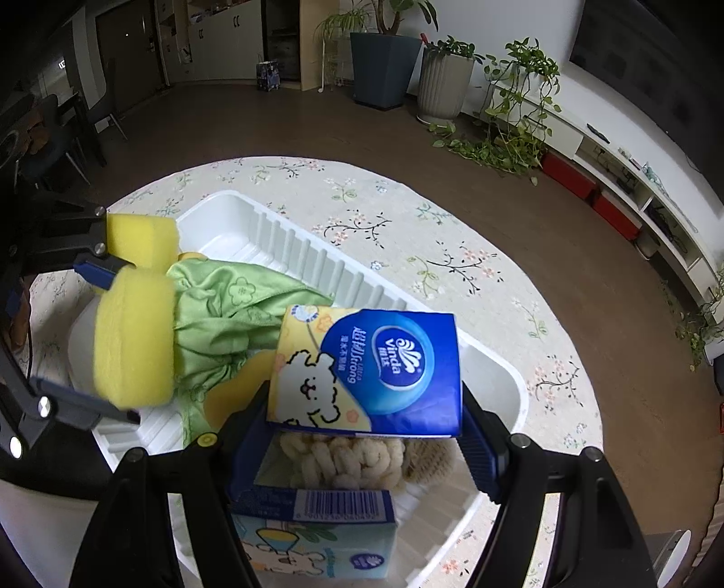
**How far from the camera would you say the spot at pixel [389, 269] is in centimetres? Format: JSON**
{"result_cm": 20.0}

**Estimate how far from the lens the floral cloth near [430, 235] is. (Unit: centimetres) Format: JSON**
{"result_cm": 21.9}

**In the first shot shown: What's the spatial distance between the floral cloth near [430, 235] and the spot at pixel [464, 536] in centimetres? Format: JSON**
{"result_cm": 22.0}

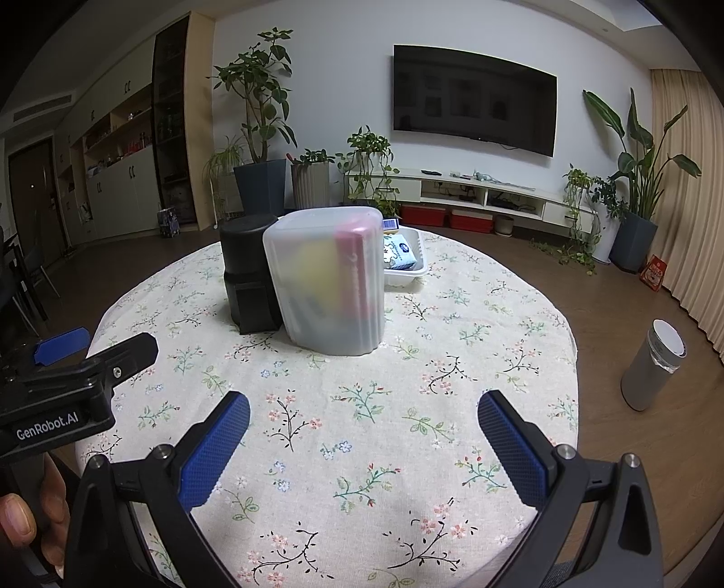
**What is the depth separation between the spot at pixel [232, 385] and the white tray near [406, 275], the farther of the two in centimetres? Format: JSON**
{"result_cm": 11.7}

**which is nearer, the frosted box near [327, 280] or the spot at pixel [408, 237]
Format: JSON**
{"result": "frosted box near [327, 280]"}

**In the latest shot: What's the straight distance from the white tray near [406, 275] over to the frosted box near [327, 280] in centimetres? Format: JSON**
{"result_cm": 14.9}

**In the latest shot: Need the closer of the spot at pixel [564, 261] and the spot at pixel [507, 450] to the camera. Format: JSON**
{"result": "spot at pixel [507, 450]"}

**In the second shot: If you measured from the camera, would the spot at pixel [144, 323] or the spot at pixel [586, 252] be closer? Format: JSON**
{"result": "spot at pixel [144, 323]"}

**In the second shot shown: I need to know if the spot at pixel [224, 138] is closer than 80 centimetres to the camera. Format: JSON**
{"result": false}

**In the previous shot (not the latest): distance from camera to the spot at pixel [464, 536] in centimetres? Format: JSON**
{"result_cm": 11.3}

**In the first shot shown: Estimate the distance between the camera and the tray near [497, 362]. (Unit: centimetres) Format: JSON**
{"result_cm": 13.7}

